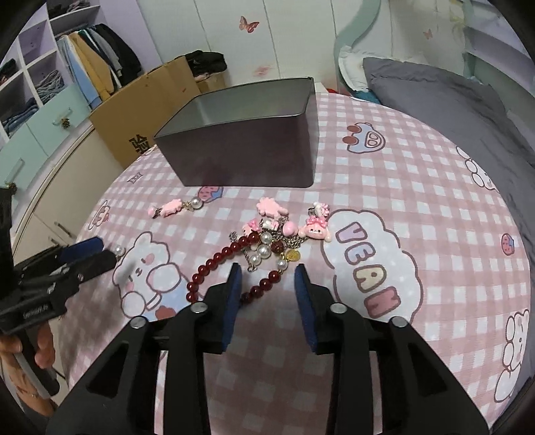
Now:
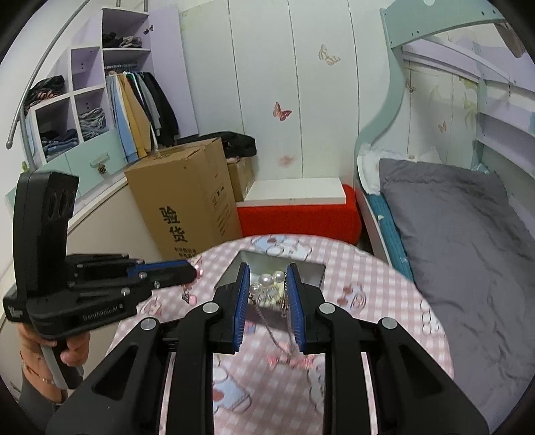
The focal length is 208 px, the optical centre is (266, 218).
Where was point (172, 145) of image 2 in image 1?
[135, 78]
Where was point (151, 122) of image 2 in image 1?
[111, 65]
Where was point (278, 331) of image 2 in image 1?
[258, 187]
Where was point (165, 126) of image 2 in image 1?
[125, 66]
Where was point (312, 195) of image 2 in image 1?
hidden
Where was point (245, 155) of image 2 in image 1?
[215, 70]
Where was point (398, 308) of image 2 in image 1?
[431, 150]
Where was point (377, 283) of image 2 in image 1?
[392, 124]
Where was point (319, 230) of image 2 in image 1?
hidden
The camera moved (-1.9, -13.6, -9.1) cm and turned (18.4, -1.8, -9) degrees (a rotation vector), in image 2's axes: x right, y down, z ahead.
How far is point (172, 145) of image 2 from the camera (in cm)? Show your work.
In image 1: (135, 78)
Lens distortion: too large to triangulate
Depth by eye ≈ 127.2 cm
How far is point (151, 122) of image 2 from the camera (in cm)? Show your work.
In image 1: (111, 65)
Lens distortion: too large to triangulate
Depth by eye ≈ 104.3 cm
